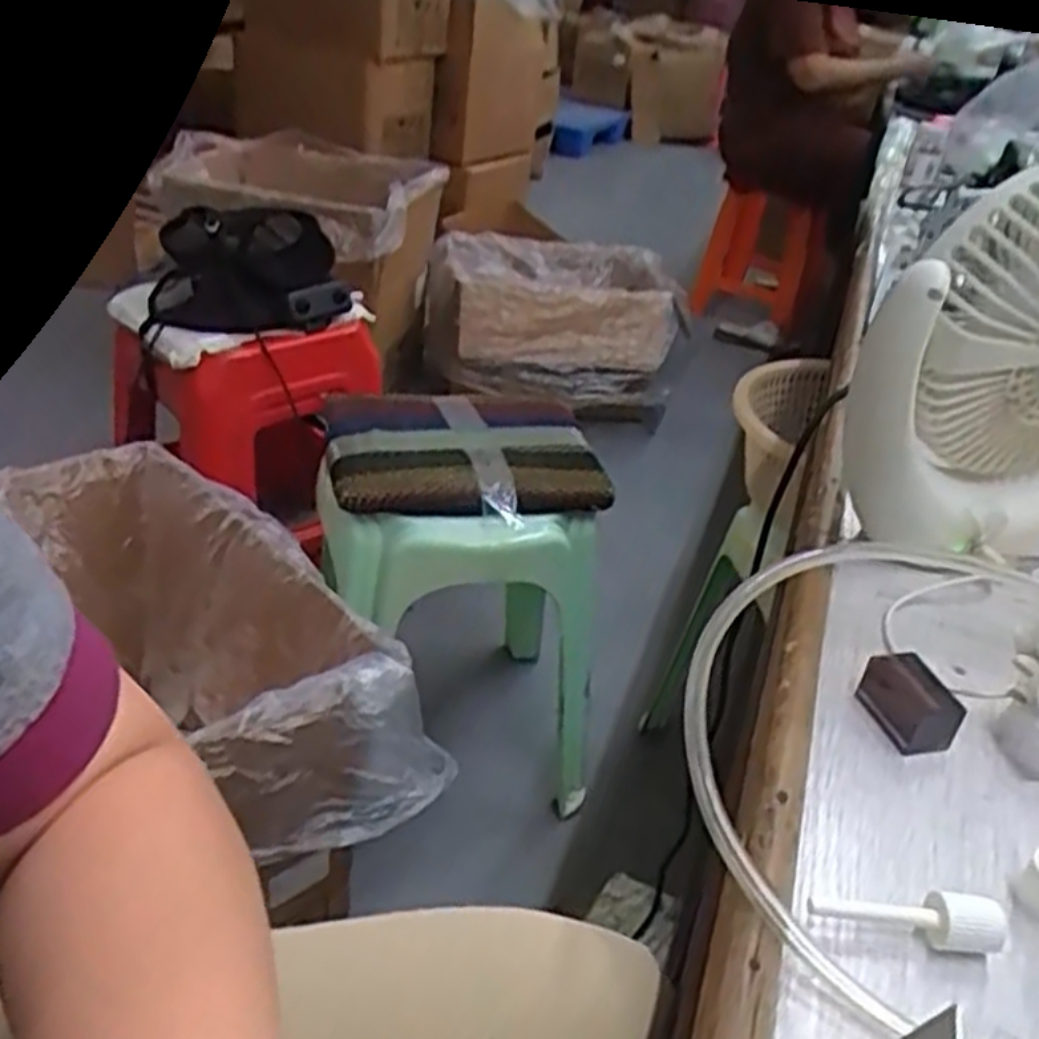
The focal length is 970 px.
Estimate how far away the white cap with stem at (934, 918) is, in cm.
33.1
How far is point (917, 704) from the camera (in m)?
0.415
